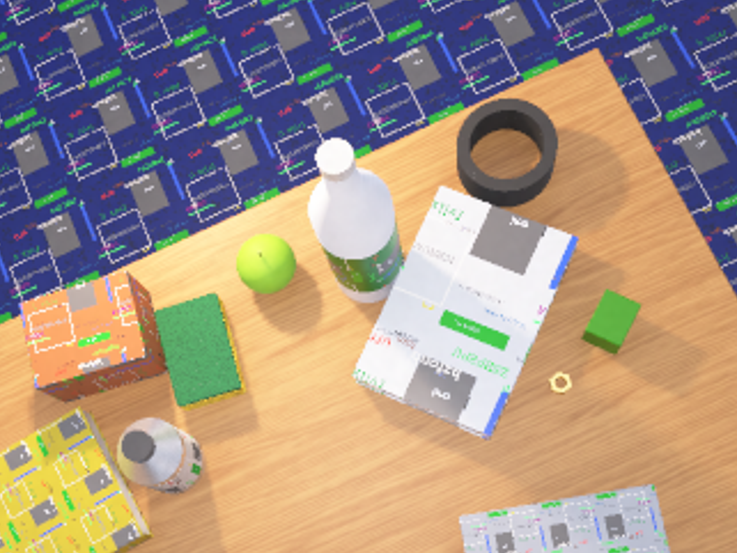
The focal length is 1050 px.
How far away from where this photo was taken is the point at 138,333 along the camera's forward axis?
3.464ft

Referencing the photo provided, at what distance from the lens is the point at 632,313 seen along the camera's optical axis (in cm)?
106.0

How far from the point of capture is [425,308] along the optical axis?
42.79 inches

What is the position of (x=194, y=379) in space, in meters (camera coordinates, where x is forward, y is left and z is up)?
(1.089, 0.182, -0.108)

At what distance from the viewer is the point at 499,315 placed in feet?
3.535

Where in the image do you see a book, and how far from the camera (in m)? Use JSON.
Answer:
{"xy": [464, 310], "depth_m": 1.082}

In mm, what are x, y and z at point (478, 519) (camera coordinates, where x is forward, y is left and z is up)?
(995, -105, -231)

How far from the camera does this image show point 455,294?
108.8cm

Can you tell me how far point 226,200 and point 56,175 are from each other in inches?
13.21

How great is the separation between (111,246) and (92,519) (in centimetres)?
93.4

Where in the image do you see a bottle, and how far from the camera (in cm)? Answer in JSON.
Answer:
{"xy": [354, 226], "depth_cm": 93.2}

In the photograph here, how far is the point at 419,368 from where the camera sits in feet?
3.508

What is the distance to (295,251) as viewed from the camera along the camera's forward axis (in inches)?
45.44

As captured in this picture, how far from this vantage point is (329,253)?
3.265 ft
